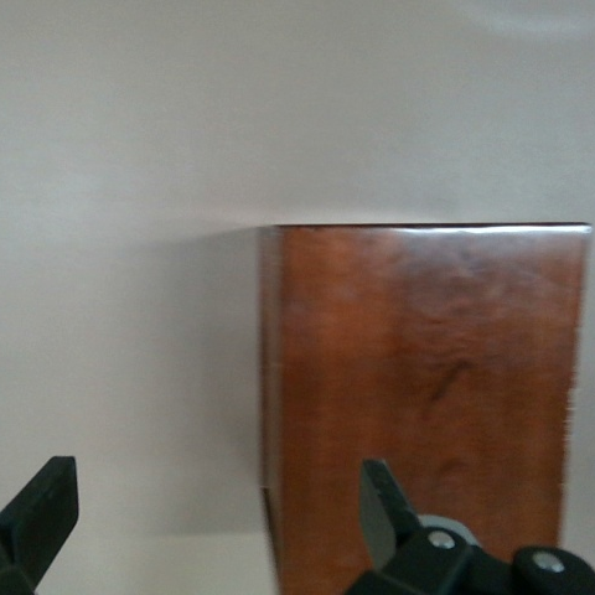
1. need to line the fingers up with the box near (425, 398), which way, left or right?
Right!
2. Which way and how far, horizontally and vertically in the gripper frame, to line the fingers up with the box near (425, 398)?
The gripper should go 16.1 cm to the right and 4.0 cm down.
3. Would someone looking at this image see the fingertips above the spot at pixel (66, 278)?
No.
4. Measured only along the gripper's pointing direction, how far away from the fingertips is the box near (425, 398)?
It's 24.0 cm.
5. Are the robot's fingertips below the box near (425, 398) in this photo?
Yes.
